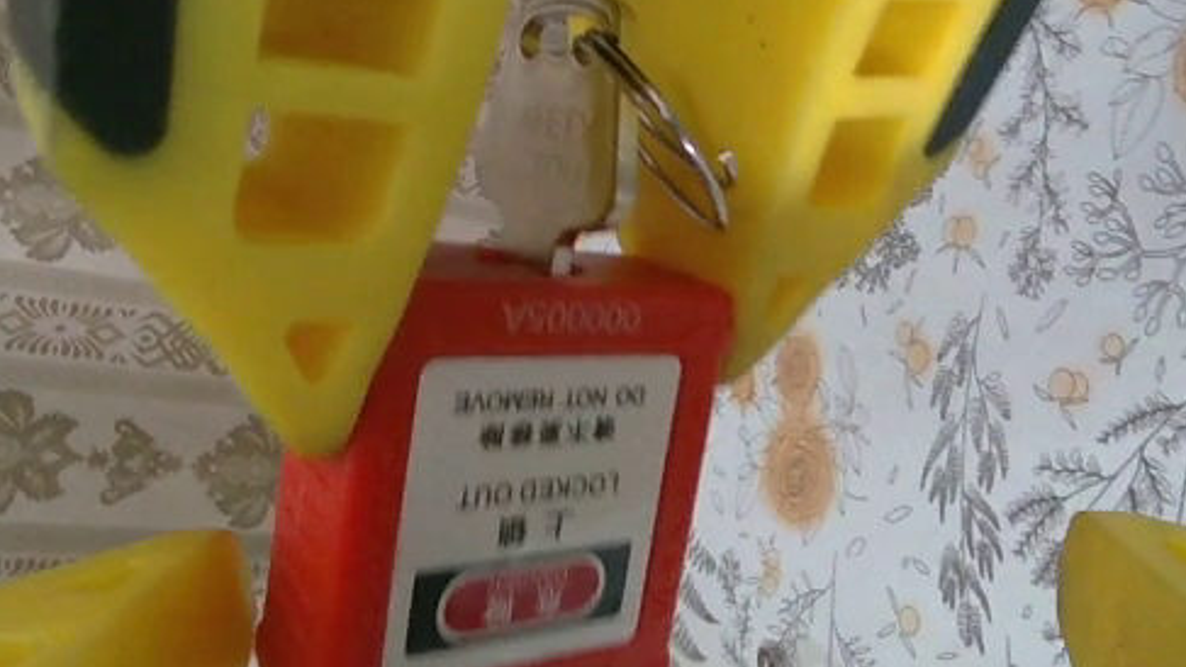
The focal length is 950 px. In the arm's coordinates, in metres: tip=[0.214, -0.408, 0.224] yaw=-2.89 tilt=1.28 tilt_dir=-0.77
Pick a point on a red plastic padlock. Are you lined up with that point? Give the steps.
Red plastic padlock: pixel (488, 561)
Going straight down, the gripper lands at: (647, 567)
Offset right in the image ≈ 0.003 m
Offset up in the image ≈ -0.001 m
Image right, in the arm's axes = (cos(yaw), sin(yaw)) = (cos(-2.89), sin(-2.89)) = (-0.969, -0.249)
Image up, in the arm's axes = (-sin(yaw), cos(yaw)) = (0.249, -0.969)
Move = offset right * image right + offset up * image up = 0.003 * (-0.969, -0.249) + (-0.001) * (0.249, -0.969) = (-0.003, 0.000) m
New position = tip + move = (0.214, -0.408) + (-0.003, 0.000) = (0.211, -0.408) m
Length of the move = sqrt((-0.003)^2 + 0.000^2) = 0.003 m
Lined up (within 0.02 m)? 0.003 < 0.02, so yes
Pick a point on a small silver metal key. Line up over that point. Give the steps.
Small silver metal key: pixel (556, 159)
Going straight down, the gripper lands at: (647, 567)
Offset right in the image ≈ 0.017 m (measured parallel to the ground, though from here the point appears left of the landing spot)
Offset up in the image ≈ 0.033 m
Image right, in the arm's axes = (cos(yaw), sin(yaw)) = (cos(-2.89), sin(-2.89)) = (-0.969, -0.249)
Image up, in the arm's axes = (-sin(yaw), cos(yaw)) = (0.249, -0.969)
Move = offset right * image right + offset up * image up = 0.017 * (-0.969, -0.249) + 0.033 * (0.249, -0.969) = (-0.008, -0.036) m
New position = tip + move = (0.214, -0.408) + (-0.008, -0.036) = (0.206, -0.444) m
Length of the move = sqrt((-0.008)^2 + (-0.036)^2) = 0.037 m
Lined up before the move (within 0.02 m)? 0.037 >= 0.02, so no
